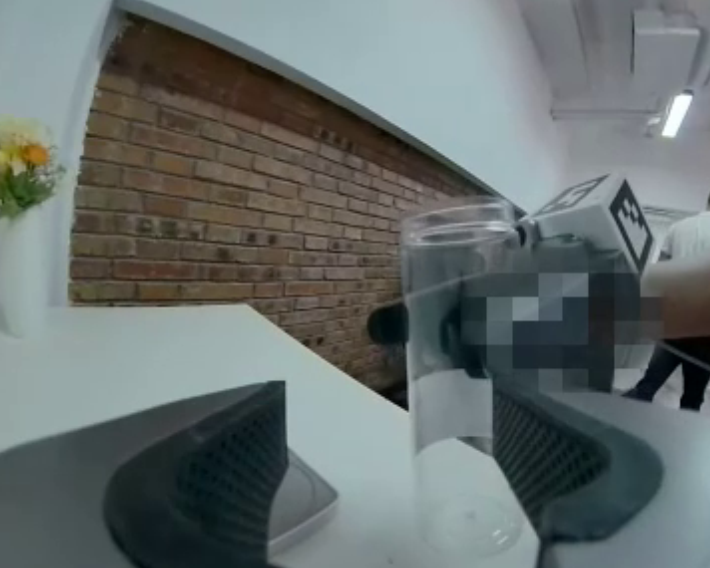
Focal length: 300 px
[INFO] rough red brick wall pixel: x=216, y=196
[INFO] the spot at pixel x=553, y=142 range from camera: 3.06 m
